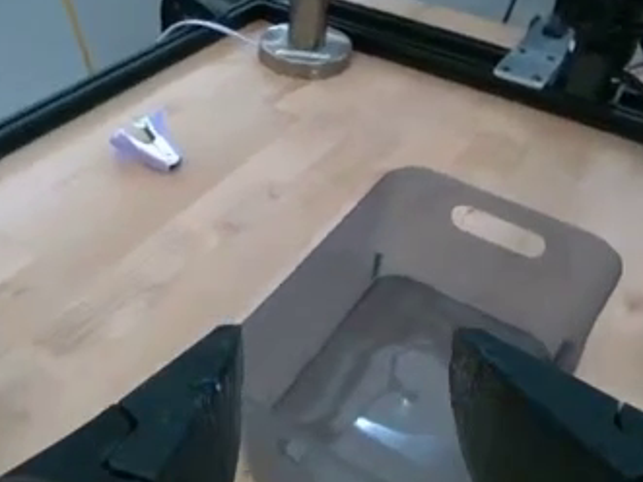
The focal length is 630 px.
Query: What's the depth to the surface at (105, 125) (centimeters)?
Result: Roughly 54.1 centimeters from the viewpoint.
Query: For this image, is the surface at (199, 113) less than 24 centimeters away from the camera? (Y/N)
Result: N
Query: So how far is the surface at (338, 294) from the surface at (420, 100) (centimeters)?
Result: They're about 31.0 centimeters apart.
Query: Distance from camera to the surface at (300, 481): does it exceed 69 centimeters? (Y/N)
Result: N
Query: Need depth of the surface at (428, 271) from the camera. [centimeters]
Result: 42.0 centimeters, roughly.
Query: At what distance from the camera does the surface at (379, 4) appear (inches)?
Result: Maybe 30.9 inches.
